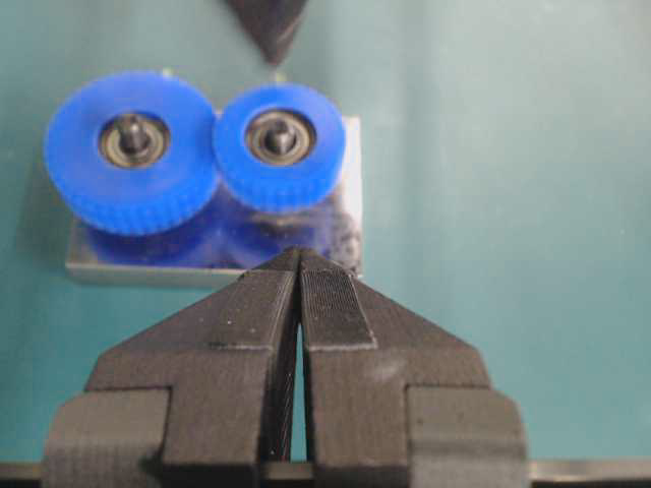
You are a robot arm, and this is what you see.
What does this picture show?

A dark two-fingered gripper is in front of two toothed wheels mounted side by side on a shiny base.

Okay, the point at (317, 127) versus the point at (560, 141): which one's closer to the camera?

the point at (317, 127)

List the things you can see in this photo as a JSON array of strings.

["larger blue gear", "smaller blue gear", "shiny metal base plate", "dark gripper fingers"]

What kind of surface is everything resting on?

It is a plain, smooth teal surface.

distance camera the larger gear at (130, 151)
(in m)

about 0.303 metres

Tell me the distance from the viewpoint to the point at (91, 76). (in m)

about 0.397 metres

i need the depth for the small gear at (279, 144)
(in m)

about 0.294 metres

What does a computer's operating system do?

It manages the computer's hardware and lets other programs run.

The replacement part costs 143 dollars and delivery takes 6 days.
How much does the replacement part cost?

The replacement part costs 143 dollars.

